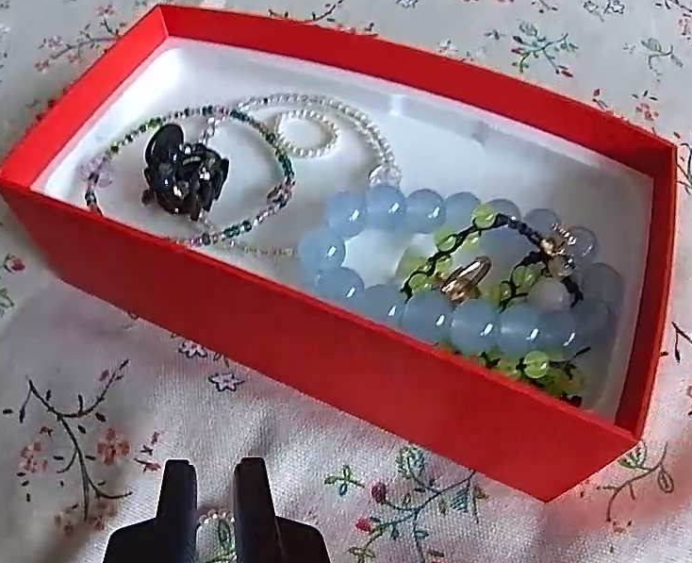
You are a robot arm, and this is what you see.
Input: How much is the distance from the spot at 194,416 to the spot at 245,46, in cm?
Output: Approximately 12.5 centimeters.
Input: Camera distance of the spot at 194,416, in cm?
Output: About 16.1 centimeters from the camera.
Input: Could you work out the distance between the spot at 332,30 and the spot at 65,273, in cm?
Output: Close to 12.0 centimeters.
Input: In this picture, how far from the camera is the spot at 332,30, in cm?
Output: The depth is 17.2 centimeters.
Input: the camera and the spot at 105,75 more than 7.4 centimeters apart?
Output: Yes
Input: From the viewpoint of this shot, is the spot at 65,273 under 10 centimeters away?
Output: No
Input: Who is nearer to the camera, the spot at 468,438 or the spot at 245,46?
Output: It's the spot at 468,438.
